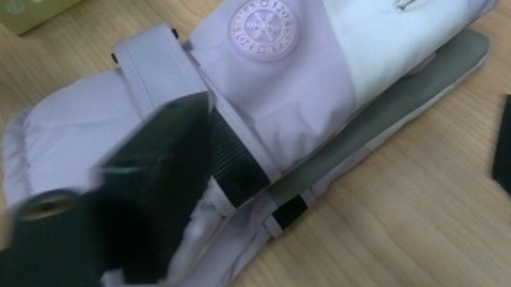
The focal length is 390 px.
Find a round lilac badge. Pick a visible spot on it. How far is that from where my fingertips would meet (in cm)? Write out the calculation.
Where the fingertips would meet: pixel (345, 122), depth: about 11.2 cm
Round lilac badge: pixel (264, 24), depth: about 16.2 cm
Ahead = object depth - fingertip depth = 16.2 - 11.2 = 5.0 cm
Right of the fingertips: about -3.0 cm
Down from the fingertips: about -3.8 cm
Distance = sqrt(ahead^2 + right^2 + down^2) = sqrt(5.0^2 + (-3.0)^2 + (-3.8)^2) = 7.0 cm
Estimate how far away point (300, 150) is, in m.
0.150
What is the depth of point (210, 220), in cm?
13.9
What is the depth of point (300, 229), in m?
0.191
